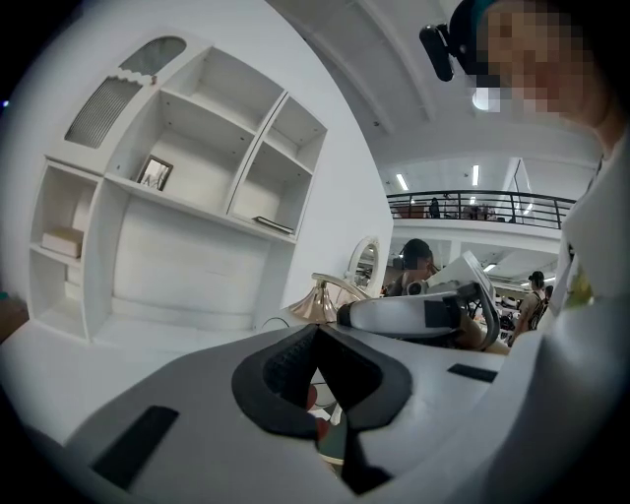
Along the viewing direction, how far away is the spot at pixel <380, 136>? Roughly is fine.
390 centimetres

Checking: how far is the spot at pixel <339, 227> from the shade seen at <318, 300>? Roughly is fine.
109 centimetres

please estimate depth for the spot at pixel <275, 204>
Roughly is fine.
78 centimetres

